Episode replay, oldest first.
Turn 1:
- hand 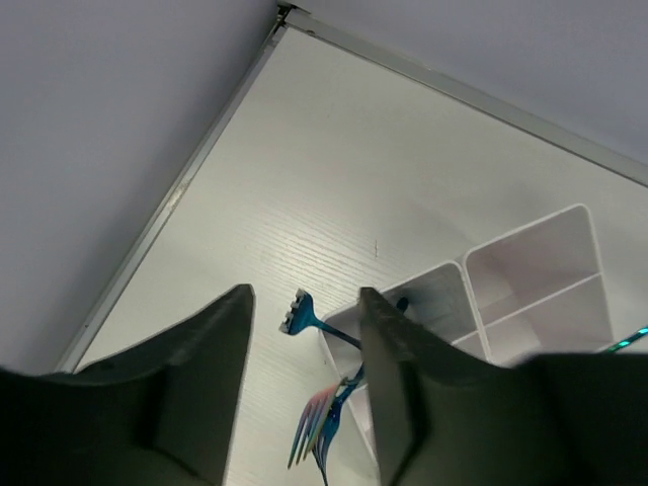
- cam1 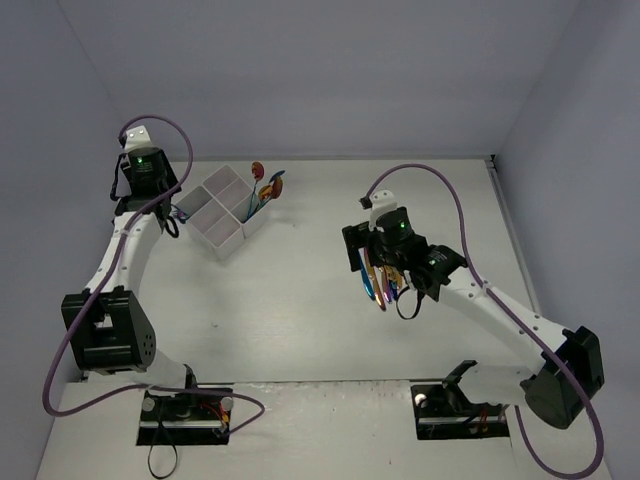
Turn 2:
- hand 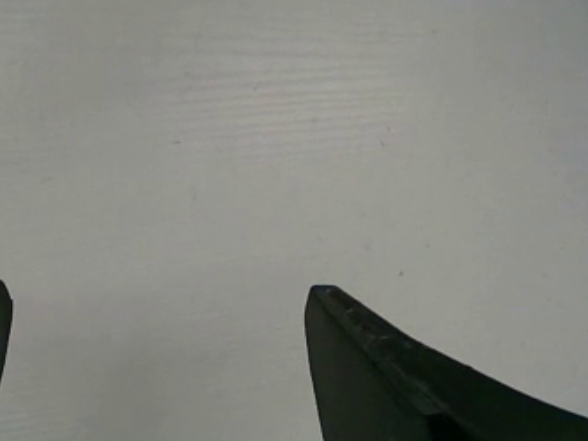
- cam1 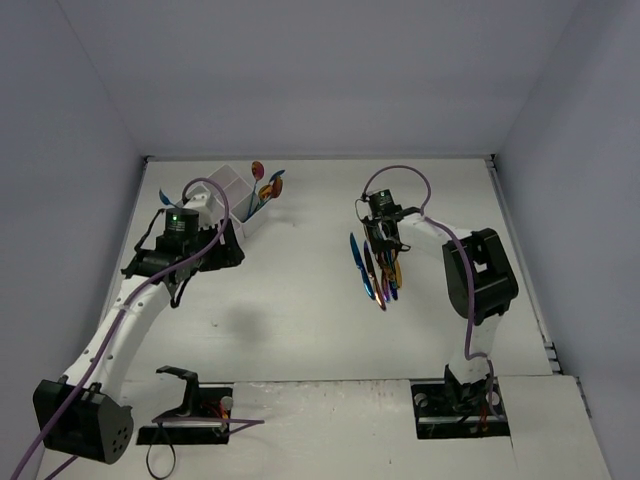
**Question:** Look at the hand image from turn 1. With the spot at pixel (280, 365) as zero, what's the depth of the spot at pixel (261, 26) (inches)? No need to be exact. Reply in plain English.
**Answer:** The front-to-back separation from the spot at pixel (280, 365) back to the spot at pixel (261, 26) is 4 in.

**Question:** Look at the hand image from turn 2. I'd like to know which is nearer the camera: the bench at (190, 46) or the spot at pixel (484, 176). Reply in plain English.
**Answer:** Of the bench at (190, 46) and the spot at pixel (484, 176), the shallower in depth is the bench at (190, 46).

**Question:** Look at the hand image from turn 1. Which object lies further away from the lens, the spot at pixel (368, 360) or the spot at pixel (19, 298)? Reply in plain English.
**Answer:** Of the two, the spot at pixel (368, 360) and the spot at pixel (19, 298), the farther is the spot at pixel (19, 298).

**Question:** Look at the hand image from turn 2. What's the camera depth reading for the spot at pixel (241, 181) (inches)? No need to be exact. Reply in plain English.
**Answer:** Looking through the camera, the spot at pixel (241, 181) is about 13 in away.

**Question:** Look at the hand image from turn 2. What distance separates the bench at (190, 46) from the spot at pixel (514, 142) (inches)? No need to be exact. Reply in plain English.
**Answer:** From the bench at (190, 46) to the spot at pixel (514, 142) it is 7 in.

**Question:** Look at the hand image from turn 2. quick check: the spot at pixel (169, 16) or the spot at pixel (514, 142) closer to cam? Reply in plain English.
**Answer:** Of the two, the spot at pixel (169, 16) and the spot at pixel (514, 142), the one nearest the camera is the spot at pixel (169, 16).

